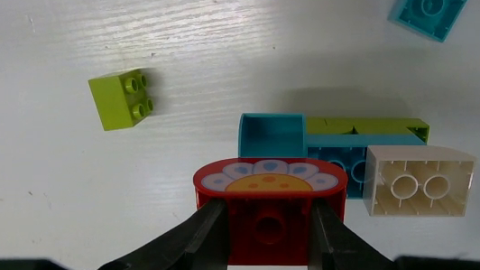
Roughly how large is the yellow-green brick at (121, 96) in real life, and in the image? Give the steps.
Real size ~ 3.2 cm
Edge pixels: (115, 73), (129, 127)
Size in pixels = sqrt((129 - 115)**2 + (127 - 73)**2) = 56 px
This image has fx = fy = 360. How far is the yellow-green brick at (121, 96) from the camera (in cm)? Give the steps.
Depth = focal length * real size / size in pixels = 360 * 3.2 / 56 = 20.6 cm
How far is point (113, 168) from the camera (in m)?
0.26
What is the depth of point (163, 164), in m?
0.26
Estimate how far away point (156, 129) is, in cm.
24.8
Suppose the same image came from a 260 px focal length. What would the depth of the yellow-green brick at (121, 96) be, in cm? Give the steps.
Depth = focal length * real size / size in pixels = 260 * 3.2 / 56 = 14.9 cm
